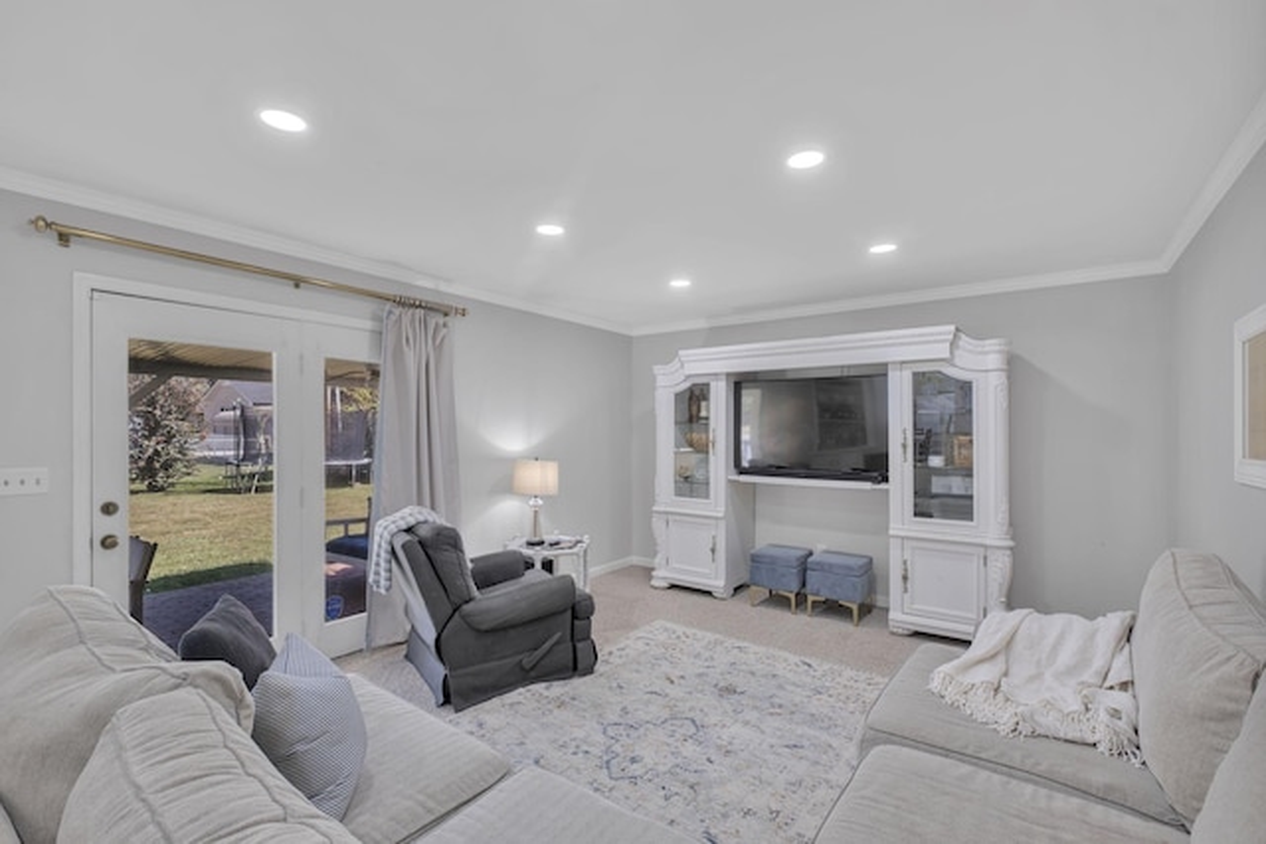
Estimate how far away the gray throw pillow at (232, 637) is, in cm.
159.7
